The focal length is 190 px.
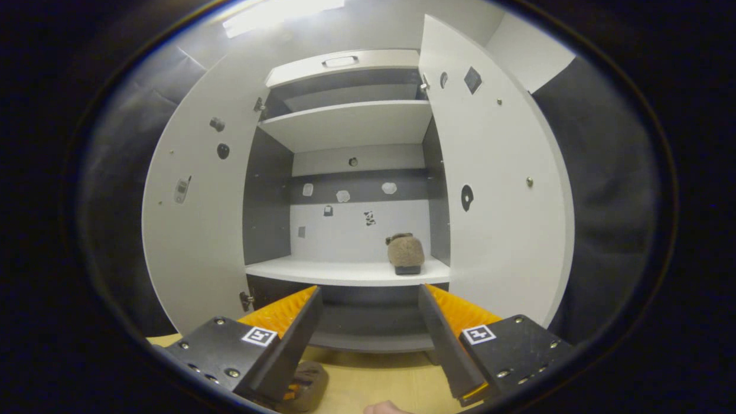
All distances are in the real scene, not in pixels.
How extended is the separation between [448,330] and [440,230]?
0.421 metres

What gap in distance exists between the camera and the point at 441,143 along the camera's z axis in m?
0.349

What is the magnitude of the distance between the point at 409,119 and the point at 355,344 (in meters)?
0.670

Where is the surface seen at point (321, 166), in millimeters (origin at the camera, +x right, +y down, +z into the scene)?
(-176, -172, 682)

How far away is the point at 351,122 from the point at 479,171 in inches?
16.41

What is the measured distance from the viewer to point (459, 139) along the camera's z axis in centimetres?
25.6

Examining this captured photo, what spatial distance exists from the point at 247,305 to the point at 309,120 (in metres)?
0.582

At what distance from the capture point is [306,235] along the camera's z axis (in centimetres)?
65.8

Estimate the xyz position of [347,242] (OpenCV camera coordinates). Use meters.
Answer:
(-0.072, 0.138, 0.637)

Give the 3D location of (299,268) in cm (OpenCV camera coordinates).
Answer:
(-17.4, 17.6, 43.5)

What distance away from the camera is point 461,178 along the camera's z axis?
272 millimetres

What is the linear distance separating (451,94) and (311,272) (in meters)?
0.497

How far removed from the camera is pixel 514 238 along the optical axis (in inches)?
5.34

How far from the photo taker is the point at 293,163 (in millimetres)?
696

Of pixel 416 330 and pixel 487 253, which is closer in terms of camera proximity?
pixel 487 253

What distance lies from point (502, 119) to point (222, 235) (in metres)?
0.506

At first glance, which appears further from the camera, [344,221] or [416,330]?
[344,221]

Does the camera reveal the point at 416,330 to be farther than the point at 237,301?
Yes

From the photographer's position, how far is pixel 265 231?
50.4cm

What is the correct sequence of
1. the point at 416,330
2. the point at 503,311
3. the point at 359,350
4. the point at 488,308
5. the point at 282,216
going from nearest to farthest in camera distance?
the point at 503,311 → the point at 488,308 → the point at 359,350 → the point at 416,330 → the point at 282,216

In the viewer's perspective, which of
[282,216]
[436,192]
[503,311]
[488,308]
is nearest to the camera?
[503,311]

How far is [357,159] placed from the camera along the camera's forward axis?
67.1cm

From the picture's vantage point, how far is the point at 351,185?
661 millimetres
